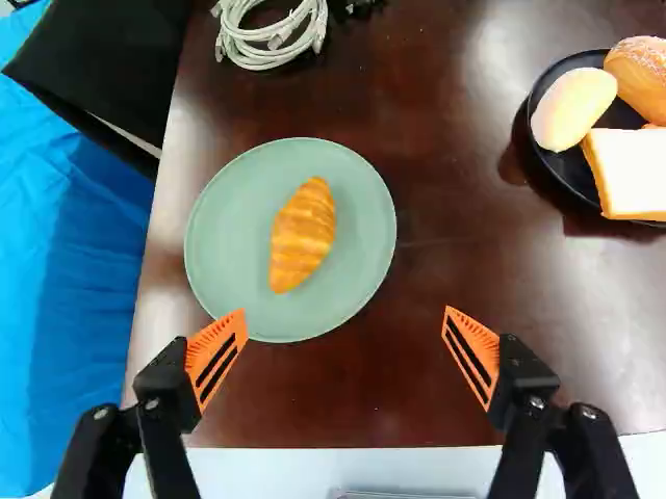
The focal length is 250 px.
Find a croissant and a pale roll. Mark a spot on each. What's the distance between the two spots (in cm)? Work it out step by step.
Croissant: pixel (303, 235), depth: about 26.1 cm
Pale roll: pixel (571, 108), depth: about 25.4 cm
Difference in the image plane: about 31.3 cm
Depth difference = 26.1 - 25.4 = 0.7 cm
Distance = sqrt(difference in the image plane^2 + depth difference^2) = sqrt(31.3^2 + 0.7^2) = 31.3 cm
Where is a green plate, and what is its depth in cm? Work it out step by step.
Location: (221, 243)
Edge pixels: (184, 240), (395, 240)
Apparent size = 395 - 184 = 211 px
Physical size: about 25.7 cm
Distance = focal length * physical size / apparent size = 250 * 25.7 / 211 = 30.5 cm
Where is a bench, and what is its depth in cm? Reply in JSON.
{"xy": [417, 390], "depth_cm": 24.9}
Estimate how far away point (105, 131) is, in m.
0.416
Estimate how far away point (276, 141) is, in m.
0.332
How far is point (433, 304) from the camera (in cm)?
26.9
